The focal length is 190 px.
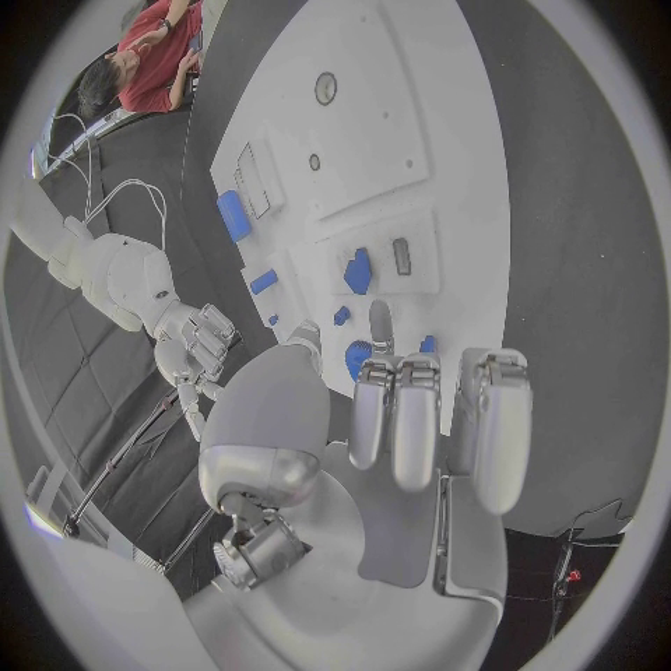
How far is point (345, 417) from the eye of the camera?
1.132ft

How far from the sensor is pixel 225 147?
0.638 ft

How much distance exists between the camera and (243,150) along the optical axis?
0.503 feet

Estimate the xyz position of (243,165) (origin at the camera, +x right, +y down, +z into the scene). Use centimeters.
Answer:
(-10.4, -15.5, 16.6)

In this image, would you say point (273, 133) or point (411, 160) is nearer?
point (411, 160)

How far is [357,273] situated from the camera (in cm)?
14.8

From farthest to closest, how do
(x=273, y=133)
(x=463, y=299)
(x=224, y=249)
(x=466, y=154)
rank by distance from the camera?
(x=224, y=249)
(x=273, y=133)
(x=463, y=299)
(x=466, y=154)

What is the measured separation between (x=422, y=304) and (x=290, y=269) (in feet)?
0.522

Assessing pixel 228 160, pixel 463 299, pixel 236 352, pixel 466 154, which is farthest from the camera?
pixel 236 352

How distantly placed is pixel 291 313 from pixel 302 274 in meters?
0.057

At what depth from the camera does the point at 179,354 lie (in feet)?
0.639

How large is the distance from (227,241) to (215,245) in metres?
0.096

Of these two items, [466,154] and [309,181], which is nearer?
[466,154]

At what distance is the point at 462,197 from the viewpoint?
8.8 cm

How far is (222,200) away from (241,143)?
0.222 ft

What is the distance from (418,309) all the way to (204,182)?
1.434 ft

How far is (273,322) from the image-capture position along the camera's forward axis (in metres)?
0.296

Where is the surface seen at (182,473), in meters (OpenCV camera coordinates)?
(-0.882, 0.618, 0.769)

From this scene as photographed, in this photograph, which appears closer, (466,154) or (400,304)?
(466,154)

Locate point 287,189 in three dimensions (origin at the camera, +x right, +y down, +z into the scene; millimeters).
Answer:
(-51, -123, 171)

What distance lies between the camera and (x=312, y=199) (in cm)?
15.2

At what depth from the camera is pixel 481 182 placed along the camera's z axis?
0.076 meters

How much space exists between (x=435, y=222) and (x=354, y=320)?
11.8 centimetres
